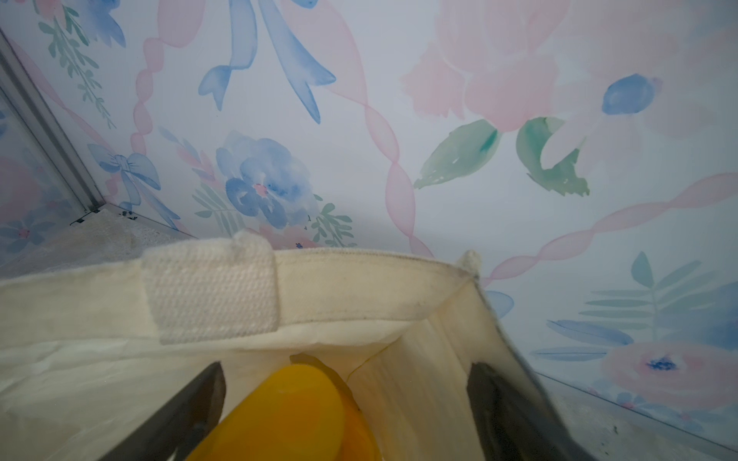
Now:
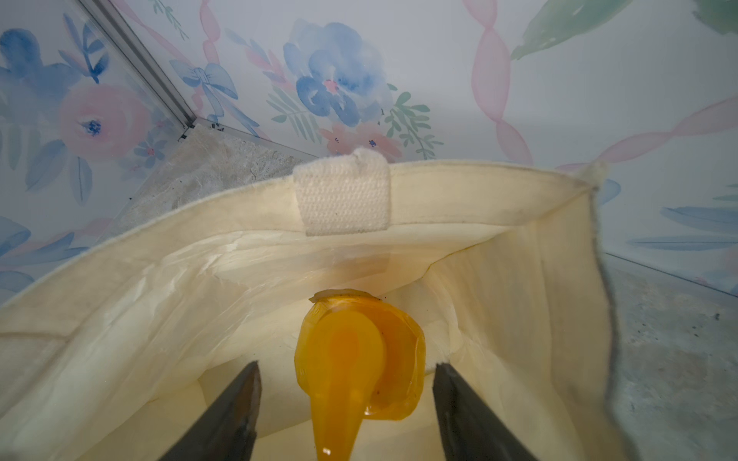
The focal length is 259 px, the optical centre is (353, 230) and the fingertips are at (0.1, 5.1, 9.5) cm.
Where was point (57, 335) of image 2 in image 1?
out of view
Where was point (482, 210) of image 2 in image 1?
[382, 304]
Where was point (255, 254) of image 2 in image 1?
[91, 373]
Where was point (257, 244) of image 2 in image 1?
[89, 359]
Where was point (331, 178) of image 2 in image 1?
[198, 264]
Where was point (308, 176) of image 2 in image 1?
[164, 261]
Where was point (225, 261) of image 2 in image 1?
[30, 388]
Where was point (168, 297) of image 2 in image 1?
out of view
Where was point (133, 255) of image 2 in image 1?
out of view
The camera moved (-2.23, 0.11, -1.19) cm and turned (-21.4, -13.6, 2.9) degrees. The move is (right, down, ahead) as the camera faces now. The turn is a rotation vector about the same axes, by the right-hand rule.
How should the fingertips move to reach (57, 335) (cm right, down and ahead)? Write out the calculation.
Match in image 1: out of view, so can't triangulate
Depth by eye: about 11.5 cm
Right of the camera: about -13.2 cm
Down from the camera: about 4.4 cm
Offset = (right, down, depth) - fingertips = (-13.2, 4.4, 11.5) - (0.1, 5.1, 9.5) = (-13.3, -0.7, 2.0) cm
Between the fingers? no
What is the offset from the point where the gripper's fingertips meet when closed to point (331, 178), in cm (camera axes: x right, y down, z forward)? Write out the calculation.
Match in image 1: (198, 264)
Lens distortion: small
Without the rotation = (198, 264) rotated by (21.4, 13.6, -2.9) degrees = (270, 173)
Parallax in x = 270 - 331 = -61 px
Pixels from centre = 270 - 353 = -83 px
Depth = (focal length * move right - pixels from centre * move ahead) / parallax = (259 * (-2.23) - (-83) * (-1.19)) / (-61) = (-577.57 - 98.77) / (-61) = -676.34 / (-61) = 11.1 cm
Right of the camera = (x - centre x) * depth / focal length = (331 - 353) * 11.1 / 259 = -0.9 cm
Down from the camera = (y - centre y) * depth / focal length = (178 - 230) * 11.1 / 259 = -2.2 cm
Offset = (right, down, depth) - fingertips = (-0.9, -2.2, 11.1) - (0.1, 5.1, 9.5) = (-1.0, -7.3, 1.6) cm
Between the fingers? no
